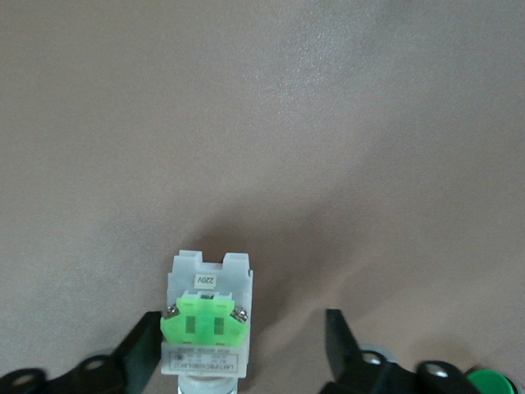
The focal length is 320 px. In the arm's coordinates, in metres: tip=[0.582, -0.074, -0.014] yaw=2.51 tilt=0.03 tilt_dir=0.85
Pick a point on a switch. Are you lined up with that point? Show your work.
Switch: pixel (205, 324)
Spot straight below the gripper: (245, 320)
Error right in the image ≈ -0.013 m
Error up in the image ≈ 0.015 m
Image right, in the arm's axes = (cos(yaw), sin(yaw)) = (cos(2.51), sin(2.51)) = (-0.807, 0.590)
Image up, in the arm's axes = (-sin(yaw), cos(yaw)) = (-0.590, -0.807)
Move = error right × image right + error up × image up = -0.013 × (-0.807, 0.590) + 0.015 × (-0.590, -0.807) = (0.002, -0.020) m
Goal = tip + move = (0.582, -0.074) + (0.002, -0.020) = (0.584, -0.094) m
Length of the move = √(0.002² + (-0.020)²) = 0.02010 m
Lined up (within 0.02 m)? 0.02010 ≥ 0.02, so no
